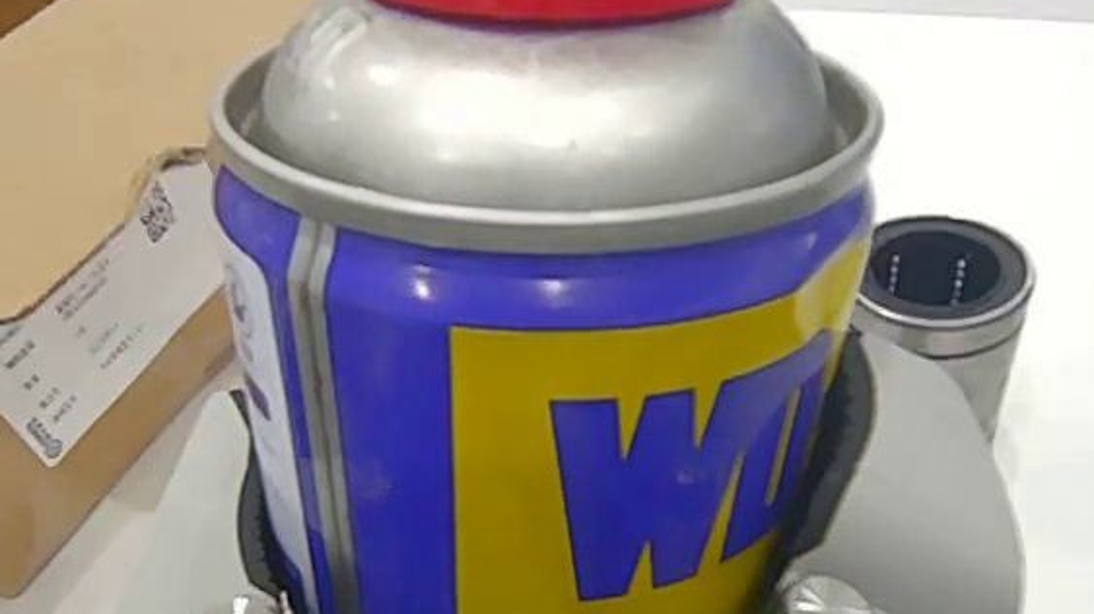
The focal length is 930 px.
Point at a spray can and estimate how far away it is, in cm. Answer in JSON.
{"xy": [541, 201], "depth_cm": 6.9}
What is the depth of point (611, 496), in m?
0.078
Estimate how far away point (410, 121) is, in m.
0.071
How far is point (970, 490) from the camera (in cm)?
8.9
